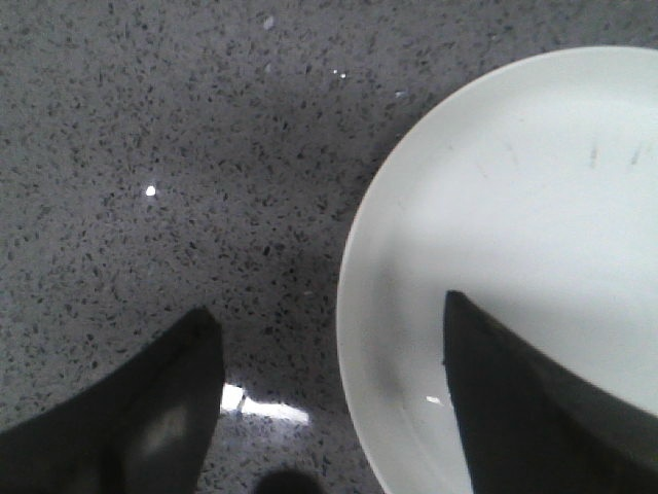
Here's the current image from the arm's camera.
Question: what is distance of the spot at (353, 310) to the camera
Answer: 17.2 centimetres

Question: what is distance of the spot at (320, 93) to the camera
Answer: 19.2 centimetres

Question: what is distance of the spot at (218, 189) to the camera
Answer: 18.8 centimetres

